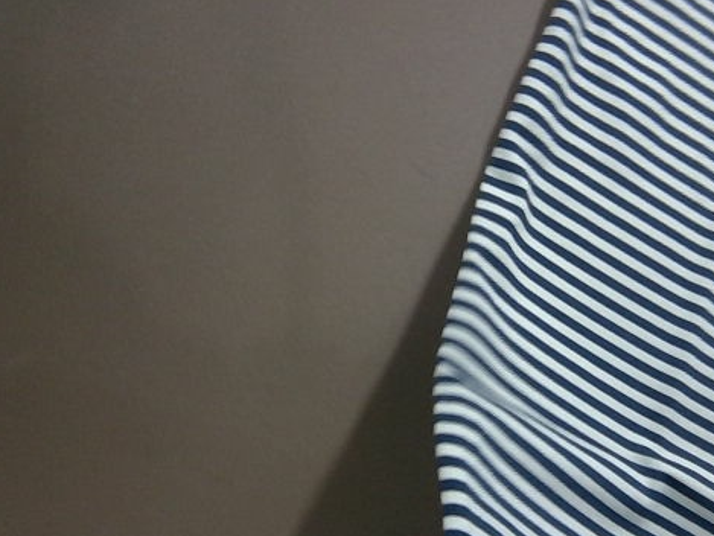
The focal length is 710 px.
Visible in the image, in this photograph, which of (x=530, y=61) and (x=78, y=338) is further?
(x=530, y=61)

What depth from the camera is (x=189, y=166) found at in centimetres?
21.0

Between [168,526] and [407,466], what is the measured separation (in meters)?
0.069

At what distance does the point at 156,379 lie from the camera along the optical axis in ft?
0.659

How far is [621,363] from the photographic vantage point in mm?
221

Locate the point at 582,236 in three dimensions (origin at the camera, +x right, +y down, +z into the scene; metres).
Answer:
(0.072, -0.010, 0.224)

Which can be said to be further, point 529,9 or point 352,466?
point 529,9

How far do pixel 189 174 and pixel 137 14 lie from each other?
1.96 inches

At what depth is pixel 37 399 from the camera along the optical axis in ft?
0.644

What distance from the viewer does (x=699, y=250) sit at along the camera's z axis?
23.1cm

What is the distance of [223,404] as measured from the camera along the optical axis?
202mm

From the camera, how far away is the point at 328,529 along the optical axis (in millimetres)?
201

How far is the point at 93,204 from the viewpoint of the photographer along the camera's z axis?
205 mm

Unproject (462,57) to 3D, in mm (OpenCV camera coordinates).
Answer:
(34, -67, 227)

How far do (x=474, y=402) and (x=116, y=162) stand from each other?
0.408 feet

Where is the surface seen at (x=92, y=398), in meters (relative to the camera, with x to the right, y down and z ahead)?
(-0.073, 0.036, 0.198)

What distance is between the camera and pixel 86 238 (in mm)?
204

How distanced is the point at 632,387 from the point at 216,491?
0.131 meters

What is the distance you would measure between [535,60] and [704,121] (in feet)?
0.209

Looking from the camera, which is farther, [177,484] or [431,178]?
[431,178]

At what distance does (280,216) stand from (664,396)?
13.4cm
